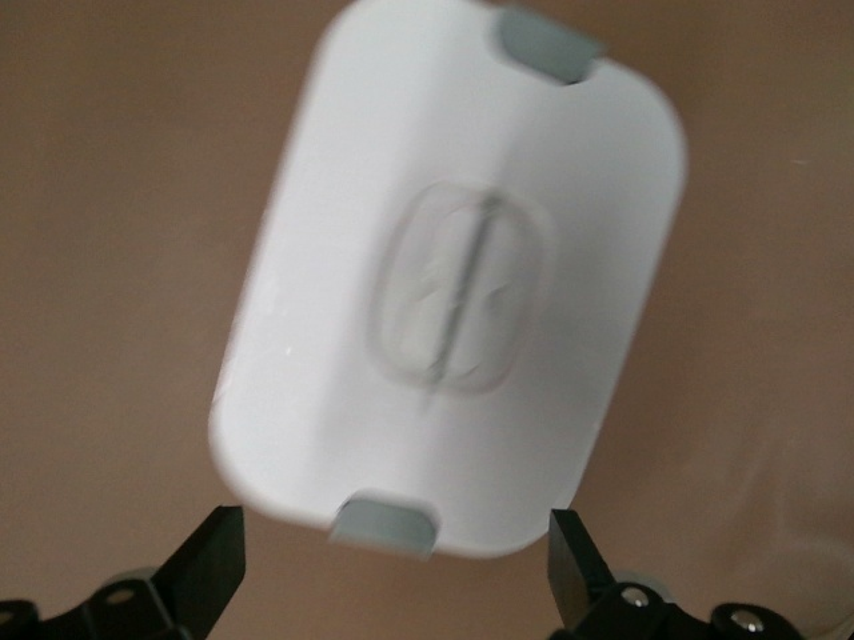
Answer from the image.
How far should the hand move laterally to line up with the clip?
1.9 cm to the left.
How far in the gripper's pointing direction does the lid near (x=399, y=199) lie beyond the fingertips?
15.4 cm.
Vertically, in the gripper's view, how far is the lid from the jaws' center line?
12.4 cm up.
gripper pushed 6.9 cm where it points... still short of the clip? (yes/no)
Yes.
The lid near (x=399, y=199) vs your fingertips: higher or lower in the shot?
Higher.
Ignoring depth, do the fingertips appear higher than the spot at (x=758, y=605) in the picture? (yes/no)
Yes.
